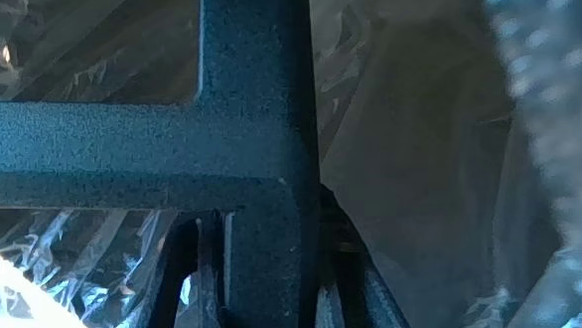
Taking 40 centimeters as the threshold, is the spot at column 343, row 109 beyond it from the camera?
no
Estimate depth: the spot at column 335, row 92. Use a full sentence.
Relative to the camera, the spot at column 335, row 92 sits at a depth of 27.9 centimeters.
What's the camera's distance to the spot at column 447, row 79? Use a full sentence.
The image puts the spot at column 447, row 79 at a depth of 29.4 centimeters.
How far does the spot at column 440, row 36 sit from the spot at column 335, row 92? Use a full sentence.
Going straight from the spot at column 335, row 92 to the spot at column 440, row 36 covers 6.0 centimeters.
